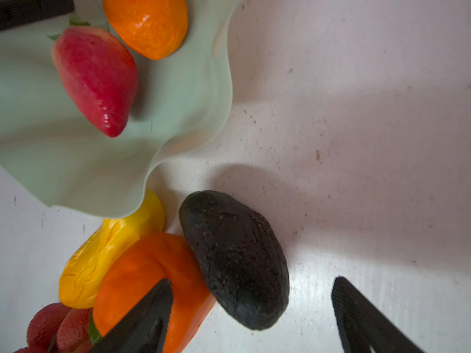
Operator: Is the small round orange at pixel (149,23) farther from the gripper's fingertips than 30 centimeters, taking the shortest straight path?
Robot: No.
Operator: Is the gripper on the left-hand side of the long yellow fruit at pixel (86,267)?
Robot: No.
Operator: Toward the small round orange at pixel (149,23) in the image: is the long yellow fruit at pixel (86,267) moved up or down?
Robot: Up.
